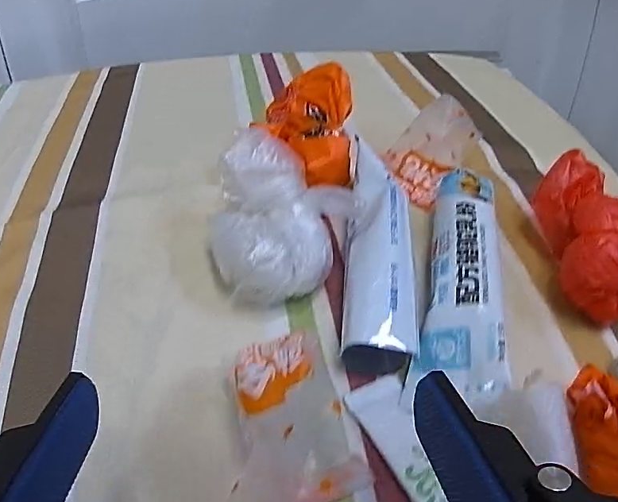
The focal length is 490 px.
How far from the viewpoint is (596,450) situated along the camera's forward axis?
5.88 inches

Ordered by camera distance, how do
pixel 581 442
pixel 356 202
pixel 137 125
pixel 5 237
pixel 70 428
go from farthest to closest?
pixel 137 125 > pixel 5 237 > pixel 356 202 > pixel 581 442 > pixel 70 428

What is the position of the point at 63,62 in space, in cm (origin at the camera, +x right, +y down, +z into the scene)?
(-28.2, -22.3, 49.0)

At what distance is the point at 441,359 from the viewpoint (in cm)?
19.0

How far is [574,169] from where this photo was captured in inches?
9.49

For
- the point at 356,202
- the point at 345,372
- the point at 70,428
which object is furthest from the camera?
the point at 356,202

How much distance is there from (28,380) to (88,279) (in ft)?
0.205

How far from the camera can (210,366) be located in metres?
0.196

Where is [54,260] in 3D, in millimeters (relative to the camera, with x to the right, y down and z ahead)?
(-134, 5, 235)

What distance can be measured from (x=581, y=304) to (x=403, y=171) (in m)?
0.130

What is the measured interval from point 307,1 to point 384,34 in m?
0.121

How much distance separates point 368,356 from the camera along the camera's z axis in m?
0.189

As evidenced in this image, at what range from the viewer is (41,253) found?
238mm

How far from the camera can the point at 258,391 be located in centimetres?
14.1

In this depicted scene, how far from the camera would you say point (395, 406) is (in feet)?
0.600

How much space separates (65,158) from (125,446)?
222 mm

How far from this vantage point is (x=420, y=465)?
0.525 feet

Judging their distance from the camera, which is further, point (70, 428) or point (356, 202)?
point (356, 202)

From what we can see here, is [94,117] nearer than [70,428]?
No

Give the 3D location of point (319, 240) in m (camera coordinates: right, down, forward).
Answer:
(0.005, -0.005, 0.216)

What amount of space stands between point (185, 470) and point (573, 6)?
815 millimetres

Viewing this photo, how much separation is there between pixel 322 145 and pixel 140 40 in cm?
37.3

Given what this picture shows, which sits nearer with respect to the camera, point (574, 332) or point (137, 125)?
point (574, 332)
